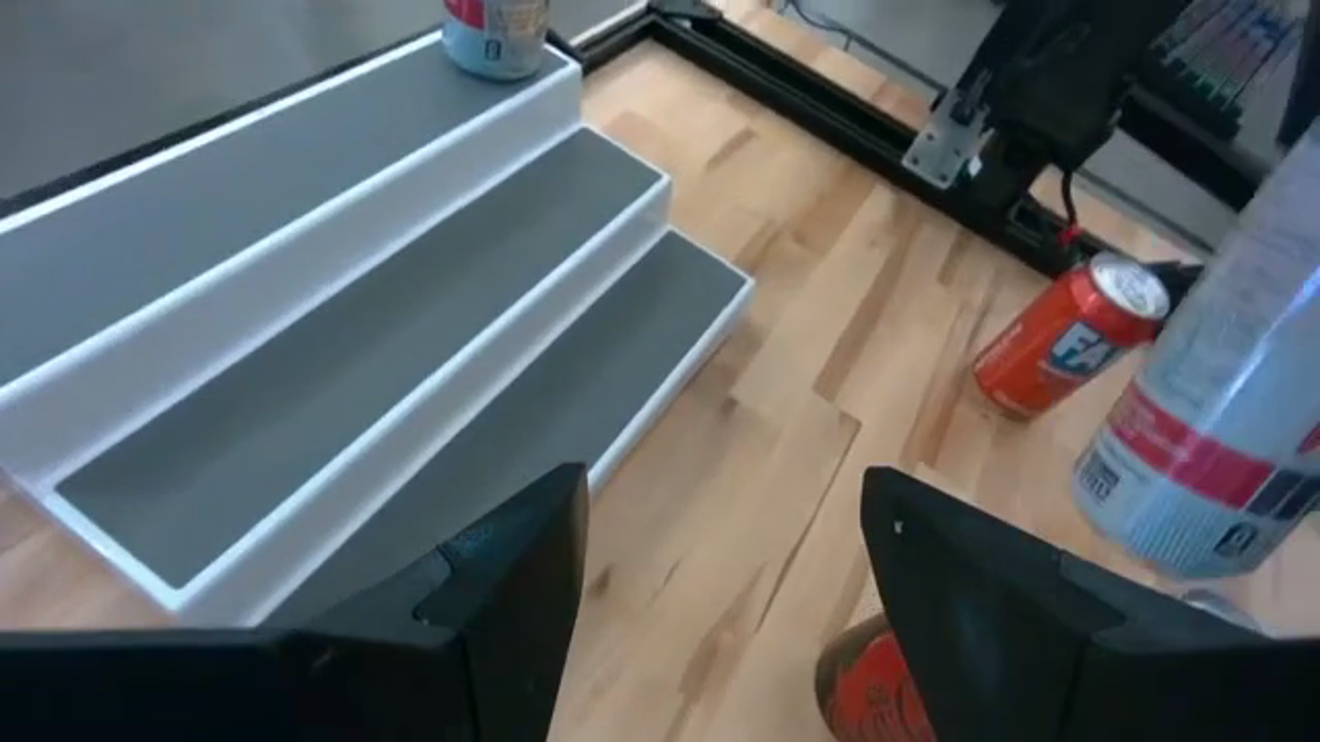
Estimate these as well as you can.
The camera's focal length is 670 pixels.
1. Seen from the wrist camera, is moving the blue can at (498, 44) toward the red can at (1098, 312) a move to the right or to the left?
Right
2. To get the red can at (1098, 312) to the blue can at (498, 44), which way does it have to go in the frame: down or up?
Up
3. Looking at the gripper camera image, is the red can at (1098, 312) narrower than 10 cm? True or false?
True
